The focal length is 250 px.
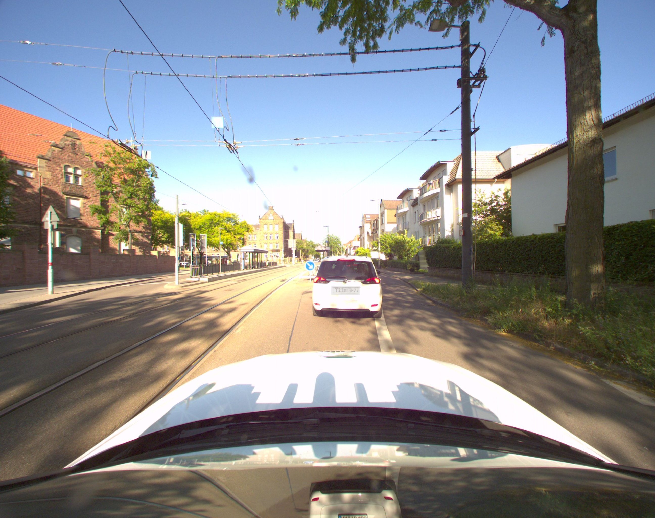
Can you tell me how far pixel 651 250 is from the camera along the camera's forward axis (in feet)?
20.2

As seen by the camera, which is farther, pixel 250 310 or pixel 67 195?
pixel 67 195

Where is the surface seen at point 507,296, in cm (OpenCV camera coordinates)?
(400, 88, 558)

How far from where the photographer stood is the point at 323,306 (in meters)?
5.94

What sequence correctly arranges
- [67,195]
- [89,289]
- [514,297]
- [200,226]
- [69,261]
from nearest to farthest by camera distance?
[514,297]
[89,289]
[69,261]
[67,195]
[200,226]

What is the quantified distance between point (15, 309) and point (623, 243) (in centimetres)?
1865

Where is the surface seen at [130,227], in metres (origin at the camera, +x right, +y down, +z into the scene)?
(-29.87, -4.48, 36.35)

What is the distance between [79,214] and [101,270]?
55.6 ft

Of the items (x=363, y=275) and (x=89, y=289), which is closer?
(x=363, y=275)

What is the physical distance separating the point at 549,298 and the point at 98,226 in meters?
45.2

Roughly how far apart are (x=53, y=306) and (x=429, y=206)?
29.8 meters

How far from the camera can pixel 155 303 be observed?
30.2ft

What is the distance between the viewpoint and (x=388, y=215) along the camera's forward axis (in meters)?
49.7

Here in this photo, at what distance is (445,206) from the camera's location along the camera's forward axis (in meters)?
24.7

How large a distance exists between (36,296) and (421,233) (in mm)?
31830

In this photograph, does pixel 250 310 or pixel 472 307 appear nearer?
pixel 472 307

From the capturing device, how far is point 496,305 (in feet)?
18.4

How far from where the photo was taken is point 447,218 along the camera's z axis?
2470cm

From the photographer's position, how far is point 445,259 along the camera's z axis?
16216 millimetres

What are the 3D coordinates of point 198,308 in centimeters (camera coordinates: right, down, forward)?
(-439, 164, 808)

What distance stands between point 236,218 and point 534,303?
194 ft

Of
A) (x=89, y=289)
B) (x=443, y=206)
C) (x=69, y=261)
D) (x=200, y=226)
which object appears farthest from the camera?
(x=200, y=226)

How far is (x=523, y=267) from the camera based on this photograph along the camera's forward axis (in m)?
10.0
